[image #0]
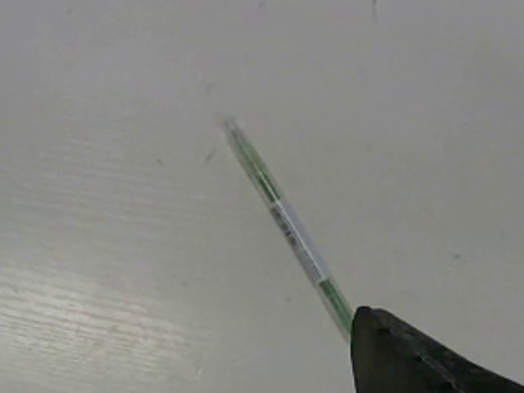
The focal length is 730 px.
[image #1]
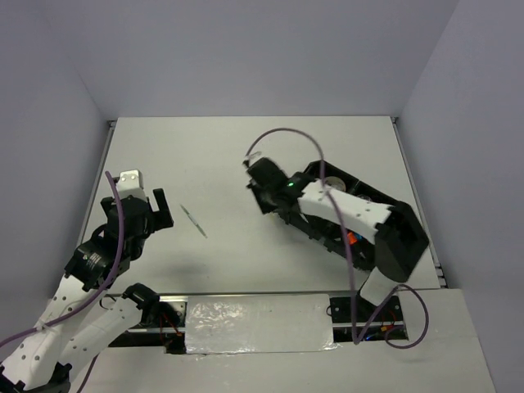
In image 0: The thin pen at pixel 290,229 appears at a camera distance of 37.8 cm.
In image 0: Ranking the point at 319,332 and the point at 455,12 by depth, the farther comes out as the point at 455,12.
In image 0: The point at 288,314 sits 37.1 cm from the camera.
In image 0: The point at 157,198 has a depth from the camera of 37.7 cm.
